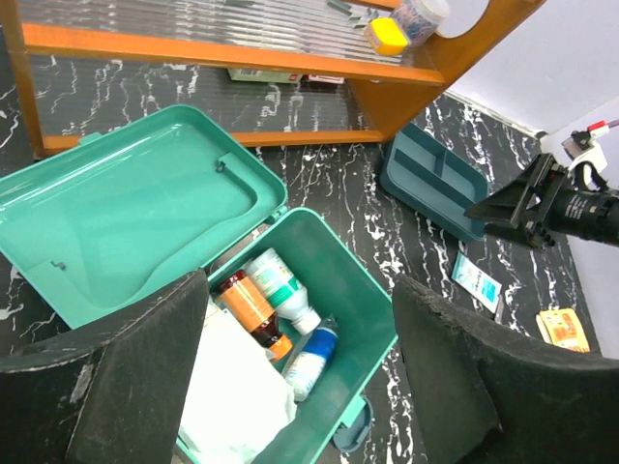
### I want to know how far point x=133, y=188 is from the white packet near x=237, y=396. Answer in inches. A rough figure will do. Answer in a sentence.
Measured point to point, point x=133, y=188 and the white packet near x=237, y=396 are 8 inches apart.

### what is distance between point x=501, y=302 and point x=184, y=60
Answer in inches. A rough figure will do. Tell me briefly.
Straight-line distance, point x=501, y=302 to point x=184, y=60: 24 inches.

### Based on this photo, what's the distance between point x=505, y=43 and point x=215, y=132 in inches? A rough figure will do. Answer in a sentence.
The vector from point x=505, y=43 to point x=215, y=132 has a length of 26 inches.

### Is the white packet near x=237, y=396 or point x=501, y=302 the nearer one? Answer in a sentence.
Looking at the white packet near x=237, y=396 and point x=501, y=302, the camera sits closer to the white packet near x=237, y=396.

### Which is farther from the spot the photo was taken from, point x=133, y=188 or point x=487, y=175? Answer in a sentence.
Between point x=133, y=188 and point x=487, y=175, the more distant from the lens is point x=487, y=175.

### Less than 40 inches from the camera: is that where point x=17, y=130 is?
Yes.

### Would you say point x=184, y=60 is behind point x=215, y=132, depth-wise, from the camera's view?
No.

